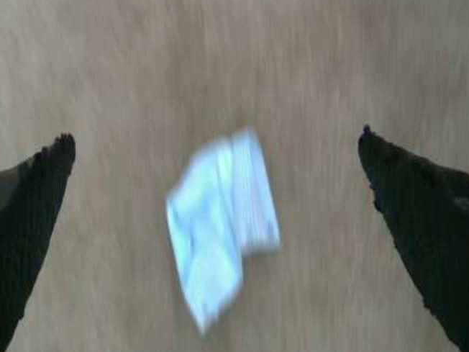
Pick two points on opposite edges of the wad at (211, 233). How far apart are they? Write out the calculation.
True span: about 9.0 cm
Edges: (171, 242), (277, 220)
Apparent span = sqrt((277 - 171)^2 + (242 - 220)^2) = 108 px
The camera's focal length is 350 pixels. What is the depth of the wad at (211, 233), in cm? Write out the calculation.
Distance from the camera = focal length * true span / apparent span = 350 * 9.0 / 108 = 29.2 cm
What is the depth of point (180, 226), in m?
0.284
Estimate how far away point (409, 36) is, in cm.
33.0
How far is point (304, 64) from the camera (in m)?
0.326
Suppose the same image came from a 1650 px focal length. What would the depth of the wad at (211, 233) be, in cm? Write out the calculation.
Distance from the camera = focal length * true span / apparent span = 1650 * 9.0 / 108 = 137.5 cm
